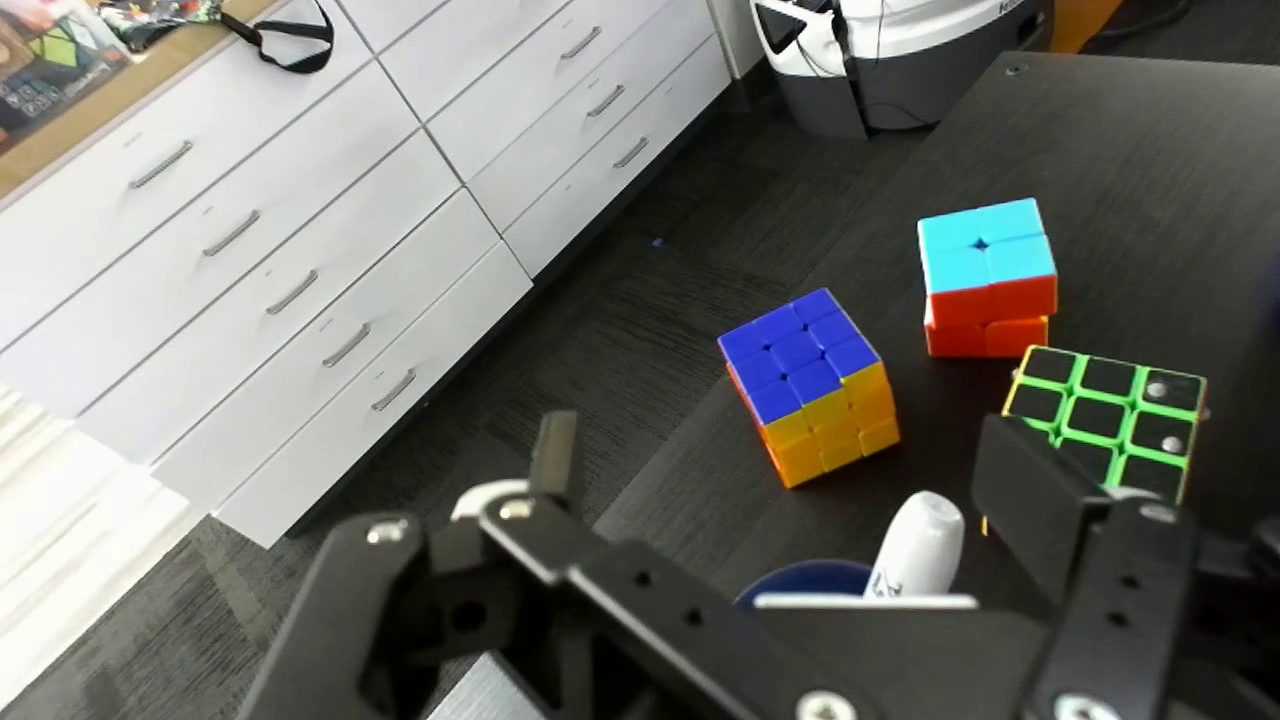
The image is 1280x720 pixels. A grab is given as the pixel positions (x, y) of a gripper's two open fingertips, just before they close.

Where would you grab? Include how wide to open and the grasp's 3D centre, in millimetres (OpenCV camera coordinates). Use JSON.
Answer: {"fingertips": [[736, 426], [885, 351]], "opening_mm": 80, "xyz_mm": [80, 13, 355]}

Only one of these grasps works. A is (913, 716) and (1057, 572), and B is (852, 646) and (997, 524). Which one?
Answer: B

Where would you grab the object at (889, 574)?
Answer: [[865, 555], [1005, 617]]

